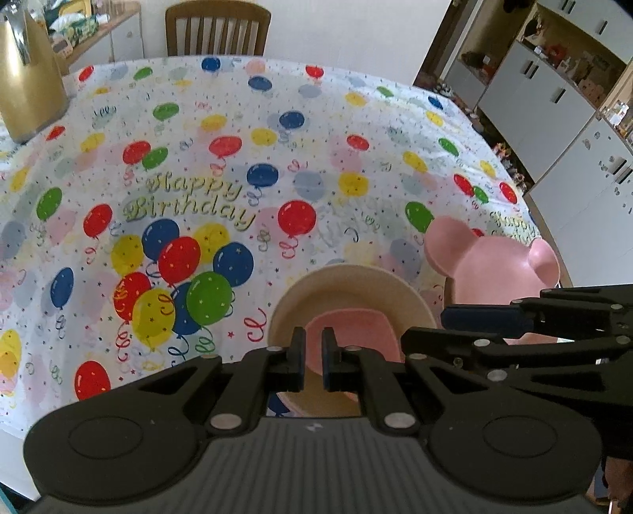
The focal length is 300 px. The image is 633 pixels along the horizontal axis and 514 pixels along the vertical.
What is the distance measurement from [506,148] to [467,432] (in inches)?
105.89

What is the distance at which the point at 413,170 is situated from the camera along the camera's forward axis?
0.422m

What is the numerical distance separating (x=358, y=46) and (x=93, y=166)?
122.5cm

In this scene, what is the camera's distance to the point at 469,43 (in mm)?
2065

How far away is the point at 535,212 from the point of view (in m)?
1.736

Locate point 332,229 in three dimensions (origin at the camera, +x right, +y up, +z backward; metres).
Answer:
(0.022, 0.039, -0.336)

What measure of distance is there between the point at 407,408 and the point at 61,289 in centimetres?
33.2

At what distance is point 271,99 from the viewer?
0.444 metres

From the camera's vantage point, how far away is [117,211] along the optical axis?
28.7 cm

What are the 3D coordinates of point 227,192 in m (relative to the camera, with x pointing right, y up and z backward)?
(-0.100, 0.084, -0.330)

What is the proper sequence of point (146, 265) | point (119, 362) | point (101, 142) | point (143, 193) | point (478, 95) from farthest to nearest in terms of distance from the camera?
1. point (478, 95)
2. point (101, 142)
3. point (143, 193)
4. point (146, 265)
5. point (119, 362)

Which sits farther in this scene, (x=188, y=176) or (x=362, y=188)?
(x=362, y=188)

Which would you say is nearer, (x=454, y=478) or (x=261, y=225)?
(x=454, y=478)

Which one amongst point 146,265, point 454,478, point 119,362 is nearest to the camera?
point 454,478

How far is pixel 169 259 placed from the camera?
275 mm

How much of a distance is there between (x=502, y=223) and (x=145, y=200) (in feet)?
1.728

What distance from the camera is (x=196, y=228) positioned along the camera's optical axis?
0.299 metres

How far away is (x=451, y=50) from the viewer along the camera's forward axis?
2.217m

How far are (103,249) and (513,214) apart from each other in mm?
621

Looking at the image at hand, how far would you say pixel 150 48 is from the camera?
88.3cm

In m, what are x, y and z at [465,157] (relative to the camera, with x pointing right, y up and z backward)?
(0.294, 0.204, -0.492)

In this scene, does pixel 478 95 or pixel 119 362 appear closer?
pixel 119 362

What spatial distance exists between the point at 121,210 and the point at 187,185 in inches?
3.43
